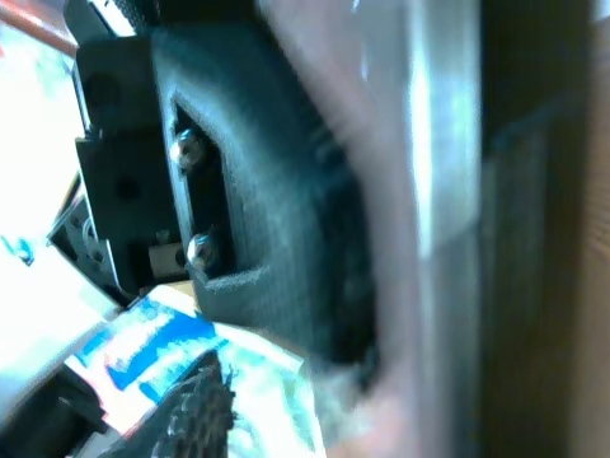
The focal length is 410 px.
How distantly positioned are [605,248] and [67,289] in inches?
18.25

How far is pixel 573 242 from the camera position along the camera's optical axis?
1.497 ft

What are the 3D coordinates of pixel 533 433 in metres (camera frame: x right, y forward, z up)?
(0.208, 0.378, -0.186)

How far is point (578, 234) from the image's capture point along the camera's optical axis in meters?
0.453

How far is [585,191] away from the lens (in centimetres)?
48.1

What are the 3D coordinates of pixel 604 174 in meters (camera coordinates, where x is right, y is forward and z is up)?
(0.333, 0.461, 0.060)

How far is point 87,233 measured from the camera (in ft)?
0.628

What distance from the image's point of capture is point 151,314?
3.115ft

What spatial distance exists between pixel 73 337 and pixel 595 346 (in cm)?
40.9

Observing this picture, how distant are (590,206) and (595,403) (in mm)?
221

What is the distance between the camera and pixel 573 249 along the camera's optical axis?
1.478ft

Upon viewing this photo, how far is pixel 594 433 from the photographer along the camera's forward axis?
0.324 m

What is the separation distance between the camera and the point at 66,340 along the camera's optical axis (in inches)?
9.11

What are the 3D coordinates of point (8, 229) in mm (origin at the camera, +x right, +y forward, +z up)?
(-689, 934, -2)

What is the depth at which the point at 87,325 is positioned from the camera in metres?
0.223

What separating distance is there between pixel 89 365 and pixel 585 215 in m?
1.015

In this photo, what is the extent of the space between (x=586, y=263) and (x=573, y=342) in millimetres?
87
